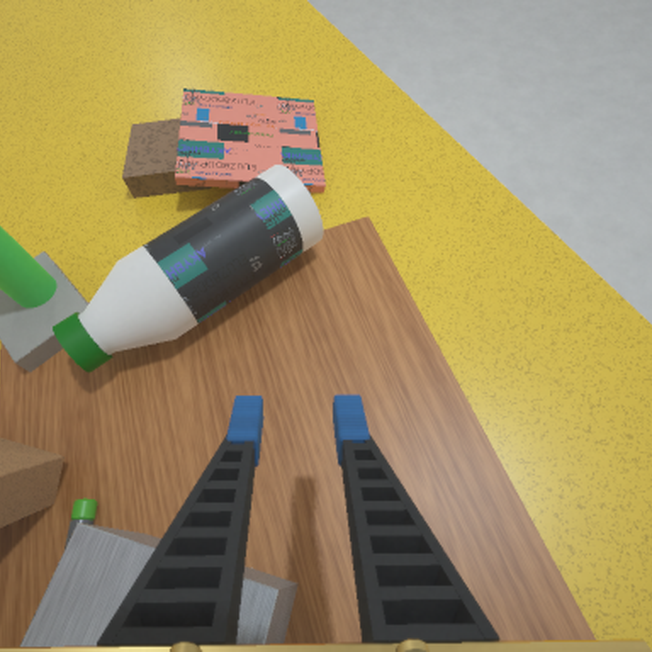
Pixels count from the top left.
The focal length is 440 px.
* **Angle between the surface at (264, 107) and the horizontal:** 14°
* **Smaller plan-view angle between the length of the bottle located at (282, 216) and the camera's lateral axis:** 39°
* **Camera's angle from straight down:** 29°
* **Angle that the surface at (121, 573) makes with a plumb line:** 90°
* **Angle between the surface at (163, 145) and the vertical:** 90°
